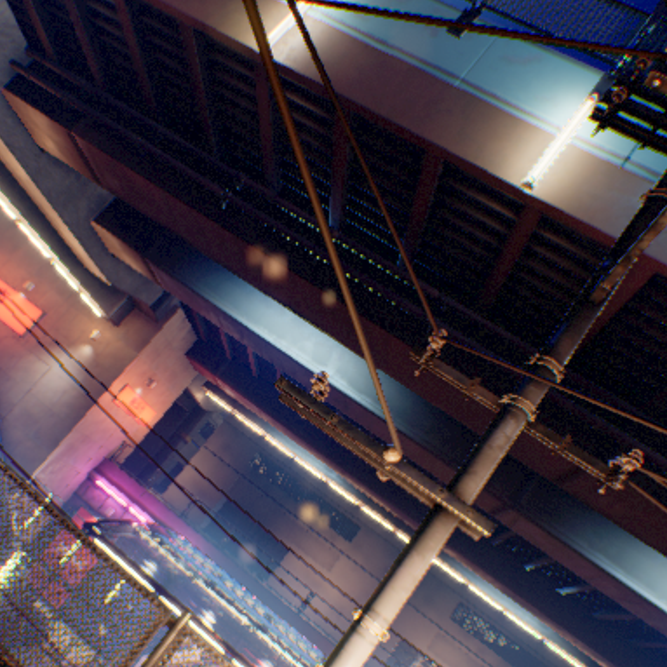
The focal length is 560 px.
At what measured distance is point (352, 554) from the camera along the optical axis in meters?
44.8

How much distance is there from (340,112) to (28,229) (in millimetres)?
19730

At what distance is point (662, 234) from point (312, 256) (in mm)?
6302

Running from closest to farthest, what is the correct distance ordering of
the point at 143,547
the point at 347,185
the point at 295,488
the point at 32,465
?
the point at 347,185 < the point at 32,465 < the point at 143,547 < the point at 295,488

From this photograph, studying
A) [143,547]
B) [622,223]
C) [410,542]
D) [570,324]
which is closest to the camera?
[410,542]

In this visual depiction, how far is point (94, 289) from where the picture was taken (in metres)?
23.5

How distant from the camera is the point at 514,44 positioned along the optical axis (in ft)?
32.6

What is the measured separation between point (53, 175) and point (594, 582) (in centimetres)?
2014

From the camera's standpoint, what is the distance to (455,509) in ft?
12.2

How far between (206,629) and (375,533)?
3545 centimetres

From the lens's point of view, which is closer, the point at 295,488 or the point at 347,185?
the point at 347,185

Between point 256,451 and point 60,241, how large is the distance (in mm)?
31597

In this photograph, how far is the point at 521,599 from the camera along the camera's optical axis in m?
24.6

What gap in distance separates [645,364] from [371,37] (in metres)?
7.25

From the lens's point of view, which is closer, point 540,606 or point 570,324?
point 570,324

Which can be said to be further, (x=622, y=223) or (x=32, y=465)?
(x=32, y=465)

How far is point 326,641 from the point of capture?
2404 cm

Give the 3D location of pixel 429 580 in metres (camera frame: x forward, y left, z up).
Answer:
(43.97, -7.75, -20.36)

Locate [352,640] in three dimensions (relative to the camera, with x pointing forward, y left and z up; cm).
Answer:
(345, -12, -203)

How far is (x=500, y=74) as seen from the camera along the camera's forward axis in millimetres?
9666

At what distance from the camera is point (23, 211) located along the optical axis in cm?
1857

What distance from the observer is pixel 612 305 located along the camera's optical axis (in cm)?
927

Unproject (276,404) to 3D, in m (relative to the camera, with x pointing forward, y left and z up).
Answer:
(28.24, 3.04, -3.78)
